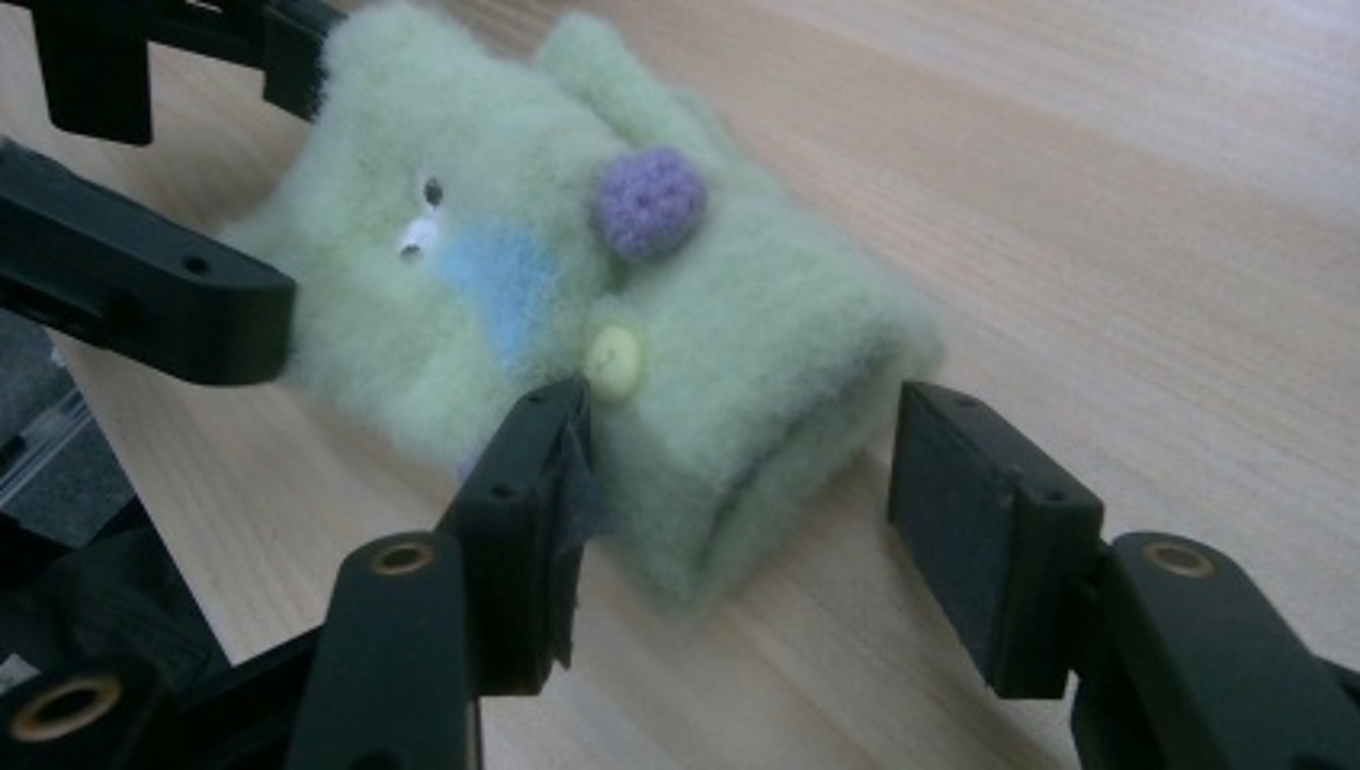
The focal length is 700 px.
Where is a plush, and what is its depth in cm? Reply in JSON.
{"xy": [527, 226], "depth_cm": 10.5}
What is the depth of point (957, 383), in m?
0.12
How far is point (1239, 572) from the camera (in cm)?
6.1
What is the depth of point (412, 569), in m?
0.06
